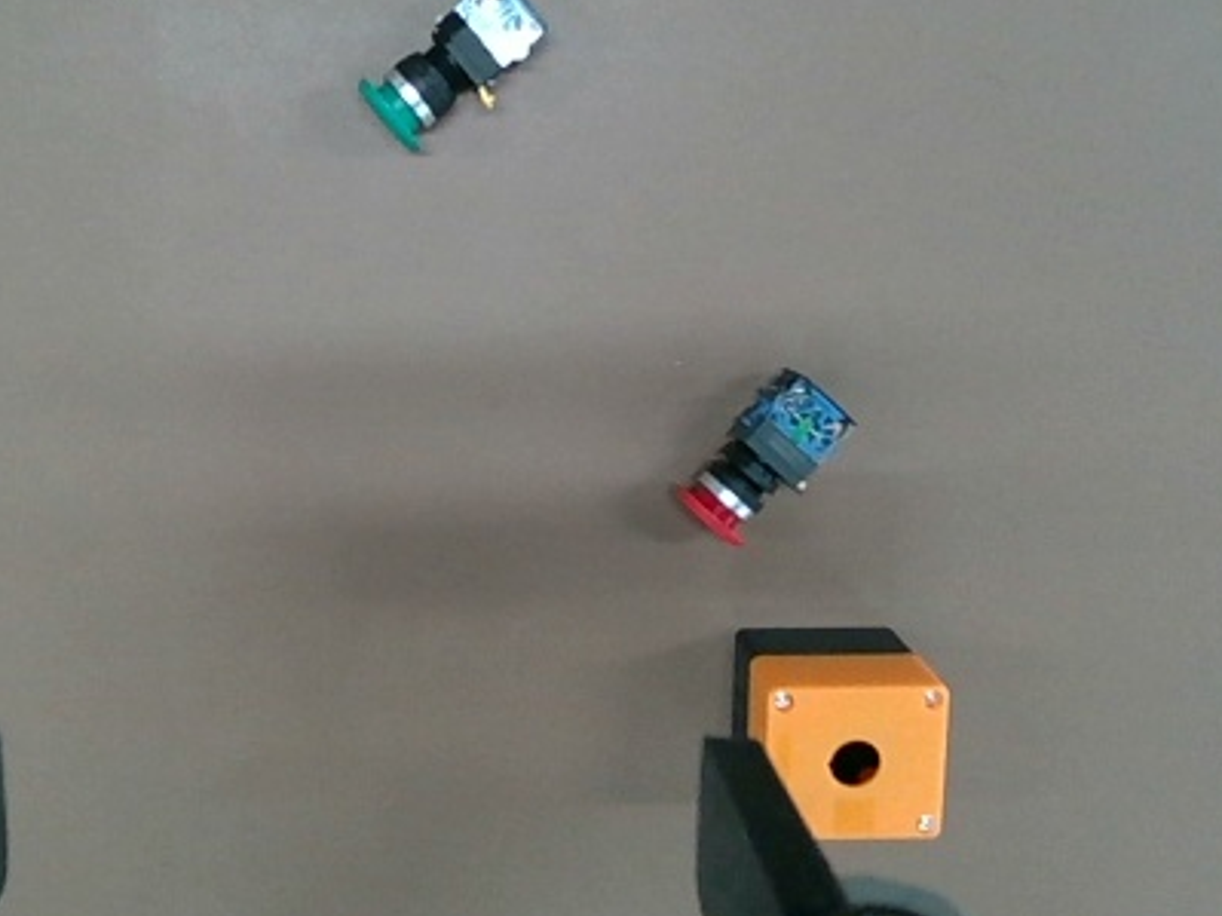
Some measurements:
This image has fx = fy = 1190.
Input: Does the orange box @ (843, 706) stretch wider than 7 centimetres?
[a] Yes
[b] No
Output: a
